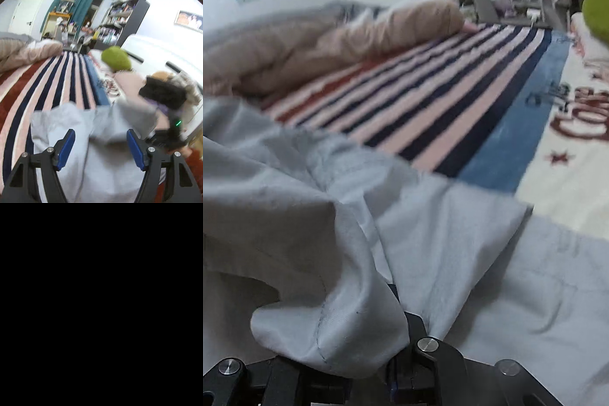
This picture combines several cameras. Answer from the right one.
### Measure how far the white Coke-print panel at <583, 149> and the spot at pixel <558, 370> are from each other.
About 295 millimetres

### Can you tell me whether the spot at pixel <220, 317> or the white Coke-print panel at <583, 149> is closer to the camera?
The spot at pixel <220, 317>

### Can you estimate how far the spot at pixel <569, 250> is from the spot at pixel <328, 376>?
About 139 millimetres

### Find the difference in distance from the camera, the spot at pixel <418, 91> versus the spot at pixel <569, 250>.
About 359 millimetres

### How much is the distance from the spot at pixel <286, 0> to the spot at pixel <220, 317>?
About 3215 millimetres

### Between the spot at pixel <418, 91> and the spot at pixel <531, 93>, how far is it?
About 217 millimetres

